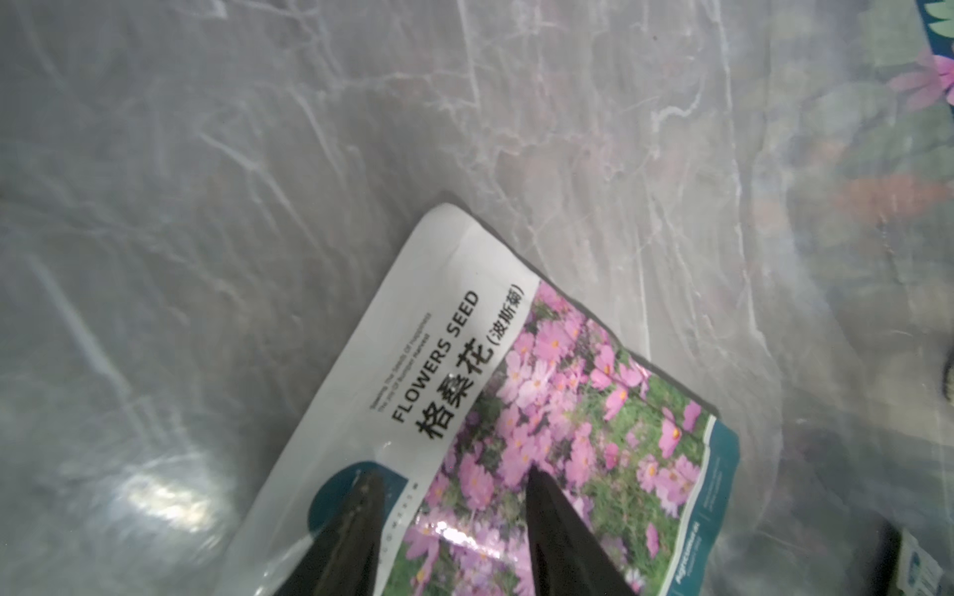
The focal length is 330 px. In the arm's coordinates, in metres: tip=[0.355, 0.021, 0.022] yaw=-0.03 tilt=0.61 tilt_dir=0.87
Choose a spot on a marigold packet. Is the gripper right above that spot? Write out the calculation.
Marigold packet: at (478, 381)
Spot straight below the gripper: (449, 472)
Error right in the image ≈ 0.010 m
Error up in the image ≈ 0.026 m
Image right, in the arm's axes = (cos(yaw), sin(yaw)) = (cos(-0.03), sin(-0.03)) = (1.000, -0.030)
Image up, in the arm's axes = (-sin(yaw), cos(yaw)) = (0.030, 1.000)
Move = error right * image right + error up * image up = 0.010 * (1.000, -0.030) + 0.026 * (0.030, 1.000) = (0.011, 0.026) m
Goal = tip + move = (0.355, 0.021) + (0.011, 0.026) = (0.366, 0.047) m
Length of the move = sqrt(0.011^2 + 0.026^2) = 0.028 m
Lined up (within 0.02 m)? 0.028 >= 0.02, so no
